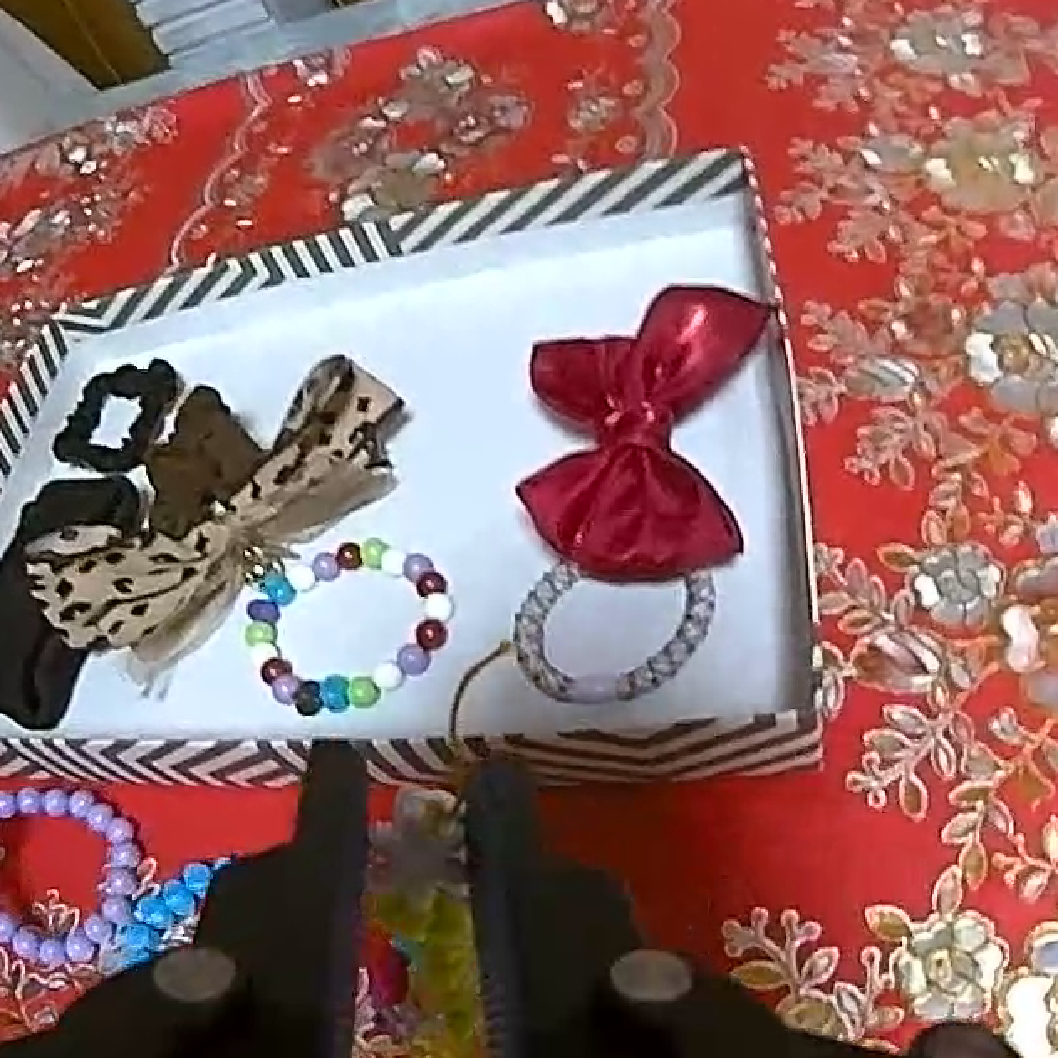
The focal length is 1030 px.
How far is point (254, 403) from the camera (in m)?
0.43
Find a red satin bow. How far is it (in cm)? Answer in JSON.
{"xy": [627, 510], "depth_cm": 29.4}
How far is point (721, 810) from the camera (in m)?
0.25
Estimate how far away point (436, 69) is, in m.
0.56
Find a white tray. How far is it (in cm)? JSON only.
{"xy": [441, 299], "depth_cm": 41.7}
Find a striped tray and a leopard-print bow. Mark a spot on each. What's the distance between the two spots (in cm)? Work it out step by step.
Striped tray: pixel (711, 185), depth ≈ 36.3 cm
Leopard-print bow: pixel (153, 602), depth ≈ 34.6 cm
Difference across the image ≈ 25.5 cm
Depth difference = 36.3 − 34.6 = 1.7 cm
Straight-line distance = √(difference across the image² + depth difference²) = √(25.5² + 1.7²) = 25.6 cm
